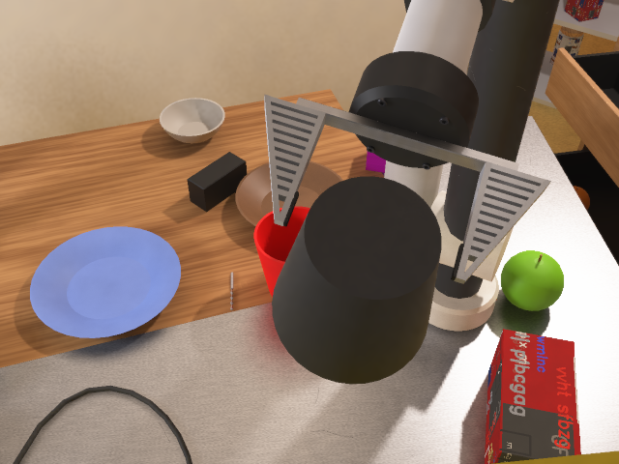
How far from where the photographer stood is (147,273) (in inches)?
31.46

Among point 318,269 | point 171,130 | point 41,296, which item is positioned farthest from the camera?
point 171,130

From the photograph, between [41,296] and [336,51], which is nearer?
[41,296]

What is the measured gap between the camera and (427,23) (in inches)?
15.48

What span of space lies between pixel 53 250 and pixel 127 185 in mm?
151

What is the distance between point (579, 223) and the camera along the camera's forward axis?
2.862 feet

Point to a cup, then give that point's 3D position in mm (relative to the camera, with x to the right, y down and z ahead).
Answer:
(359, 281), at (21, 21, 293)

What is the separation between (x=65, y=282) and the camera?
78.5cm

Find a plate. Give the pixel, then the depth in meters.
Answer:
(104, 282), 0.788 meters

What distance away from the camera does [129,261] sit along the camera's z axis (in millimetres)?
812

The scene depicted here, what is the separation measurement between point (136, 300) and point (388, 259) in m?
0.53

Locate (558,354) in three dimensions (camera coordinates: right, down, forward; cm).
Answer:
(23.3, 11.4, 64.3)

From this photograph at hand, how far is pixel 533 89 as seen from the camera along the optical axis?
54.5cm

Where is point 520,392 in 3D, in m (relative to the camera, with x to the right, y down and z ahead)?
(0.188, 0.143, 0.613)

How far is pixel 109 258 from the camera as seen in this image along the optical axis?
81.5 cm

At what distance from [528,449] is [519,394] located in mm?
52

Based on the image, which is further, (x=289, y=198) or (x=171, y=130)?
(x=171, y=130)

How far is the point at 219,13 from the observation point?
124.2 cm

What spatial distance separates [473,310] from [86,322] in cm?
41.4
